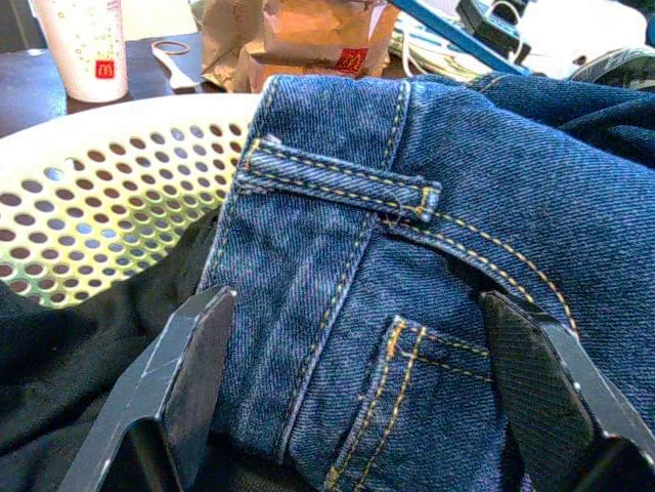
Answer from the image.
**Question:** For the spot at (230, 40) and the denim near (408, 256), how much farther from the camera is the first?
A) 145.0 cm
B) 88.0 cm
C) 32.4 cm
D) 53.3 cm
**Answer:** C) 32.4 cm

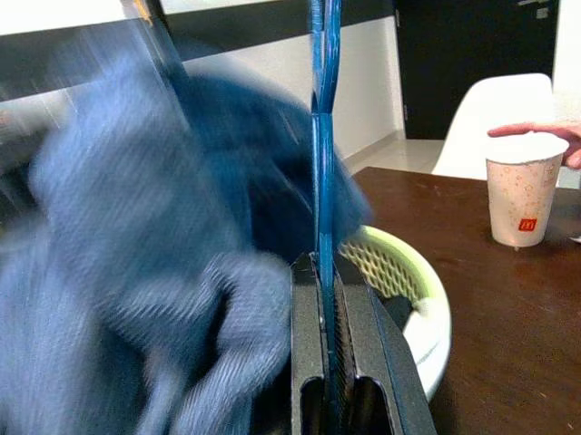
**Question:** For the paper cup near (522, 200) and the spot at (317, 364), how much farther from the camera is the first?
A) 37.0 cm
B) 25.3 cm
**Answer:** A) 37.0 cm

